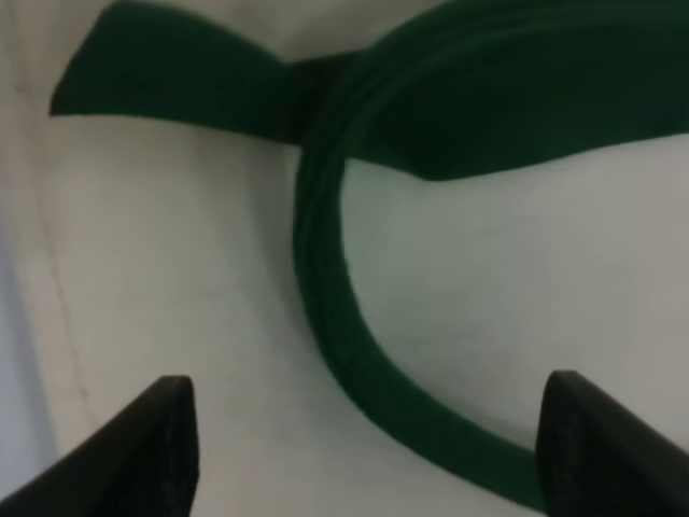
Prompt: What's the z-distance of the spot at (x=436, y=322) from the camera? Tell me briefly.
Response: 20.4 cm.

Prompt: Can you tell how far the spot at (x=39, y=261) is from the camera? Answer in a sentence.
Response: I'd say 19.7 cm.

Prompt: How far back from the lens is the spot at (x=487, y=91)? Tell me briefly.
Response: About 17.8 cm.

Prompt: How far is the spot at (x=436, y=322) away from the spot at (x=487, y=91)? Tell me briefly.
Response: Approximately 7.1 cm.

